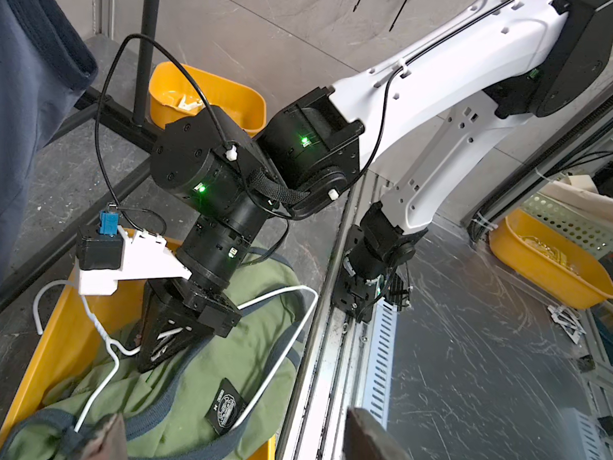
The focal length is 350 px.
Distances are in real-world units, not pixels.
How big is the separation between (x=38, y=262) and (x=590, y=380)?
0.970 m

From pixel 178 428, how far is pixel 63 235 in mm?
319

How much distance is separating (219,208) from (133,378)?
0.538 ft

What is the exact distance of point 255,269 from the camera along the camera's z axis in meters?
0.404

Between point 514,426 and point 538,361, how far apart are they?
17.4 cm

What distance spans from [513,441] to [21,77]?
747 millimetres

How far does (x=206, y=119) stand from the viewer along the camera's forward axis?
0.254 meters

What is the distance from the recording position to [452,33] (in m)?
0.330

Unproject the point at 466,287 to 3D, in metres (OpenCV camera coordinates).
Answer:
(0.311, 0.111, 0.787)

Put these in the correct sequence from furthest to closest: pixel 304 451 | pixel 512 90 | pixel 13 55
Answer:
pixel 304 451 > pixel 512 90 > pixel 13 55

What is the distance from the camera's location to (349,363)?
54.1cm

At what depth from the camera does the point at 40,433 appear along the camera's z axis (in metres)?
0.235

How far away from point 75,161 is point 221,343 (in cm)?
41.6

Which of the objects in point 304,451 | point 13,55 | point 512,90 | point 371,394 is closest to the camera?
point 13,55

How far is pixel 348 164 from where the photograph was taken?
31.7cm

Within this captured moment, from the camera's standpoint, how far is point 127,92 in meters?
0.686

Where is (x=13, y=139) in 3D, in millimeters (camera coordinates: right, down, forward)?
(-221, -65, 224)

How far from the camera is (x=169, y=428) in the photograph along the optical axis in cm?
26.8

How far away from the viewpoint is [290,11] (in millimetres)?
739

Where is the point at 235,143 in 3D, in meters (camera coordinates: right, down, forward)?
(-0.055, -0.060, 0.255)

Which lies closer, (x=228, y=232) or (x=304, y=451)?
(x=228, y=232)

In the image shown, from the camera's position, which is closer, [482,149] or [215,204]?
[215,204]

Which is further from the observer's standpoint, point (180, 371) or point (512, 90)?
point (512, 90)
